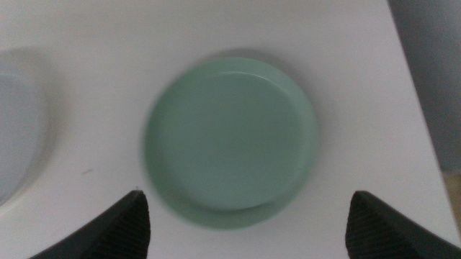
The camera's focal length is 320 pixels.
Ignore everything else; how wide is the green bowl @ column 233, row 132? Use centimetres. A rough figure will do.
Answer:
18 centimetres
depth of the green bowl @ column 233, row 132
Use centimetres. A rough figure will do.
Answer:
37 centimetres
